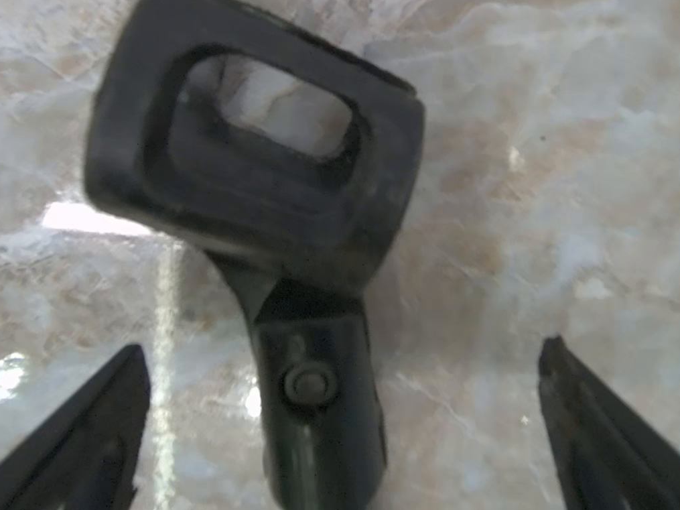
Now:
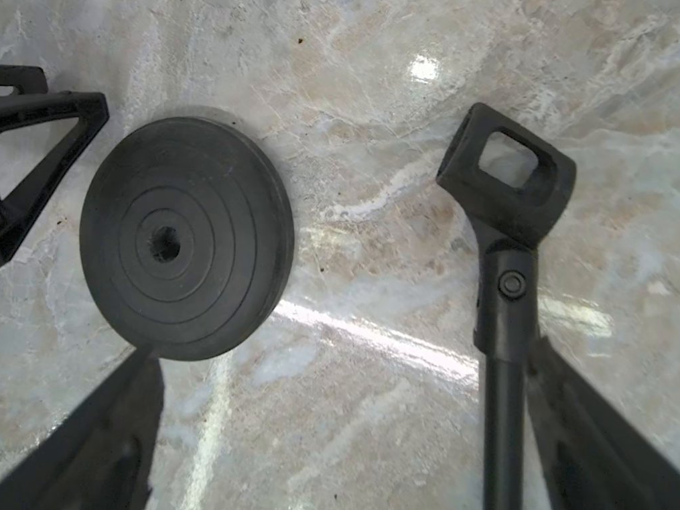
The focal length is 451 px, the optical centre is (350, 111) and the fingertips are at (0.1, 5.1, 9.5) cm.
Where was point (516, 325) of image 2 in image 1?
[329, 460]
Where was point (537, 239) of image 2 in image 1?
[358, 281]
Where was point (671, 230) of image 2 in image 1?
[617, 186]
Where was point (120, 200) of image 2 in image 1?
out of view
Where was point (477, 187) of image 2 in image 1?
[192, 213]
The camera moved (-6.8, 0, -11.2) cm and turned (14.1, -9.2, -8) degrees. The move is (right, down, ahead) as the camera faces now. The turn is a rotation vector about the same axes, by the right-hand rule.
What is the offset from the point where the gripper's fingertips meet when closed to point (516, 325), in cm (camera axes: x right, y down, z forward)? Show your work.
Same point in image 1: (329, 460)
Lens distortion: small
With the camera's turn undone = (329, 460) rotated by (-14.1, 9.2, 8) degrees = (335, 679)
Shift in y = 679 - 325 = 354 px
Pixels from centre = 679 - 111 = 568 px
Depth = (focal length * move down - pixels from centre * move ahead) / shift = (451 * 0 - 568 * (-11.2)) / 354 = (0 - (-6361.6)) / 354 = 6361.6 / 354 = 18.0 cm
Right of the camera ~ 6.7 cm
Down from the camera ~ 8.0 cm
Offset = (right, down, depth) - fingertips = (6.7, 8.0, 18.0) - (0.1, 5.1, 9.5) = (6.6, 2.9, 8.5) cm
Between the fingers? no
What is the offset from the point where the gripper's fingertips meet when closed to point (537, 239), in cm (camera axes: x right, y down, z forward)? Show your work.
Same point in image 1: (358, 281)
Lens distortion: small
With the camera's turn undone = (358, 281) rotated by (-14.1, 9.2, 8) degrees = (401, 432)
Shift in y = 432 - 239 = 193 px
Pixels from centre = 432 - 111 = 321 px
Depth = (focal length * move down - pixels from centre * move ahead) / shift = (451 * 0 - 321 * (-11.2)) / 193 = (0 - (-3595.2)) / 193 = 3595.2 / 193 = 18.6 cm
Right of the camera ~ 7.8 cm
Down from the camera ~ 5.0 cm
Offset = (right, down, depth) - fingertips = (7.8, 5.0, 18.6) - (0.1, 5.1, 9.5) = (7.7, -0.1, 9.1) cm
Between the fingers? no
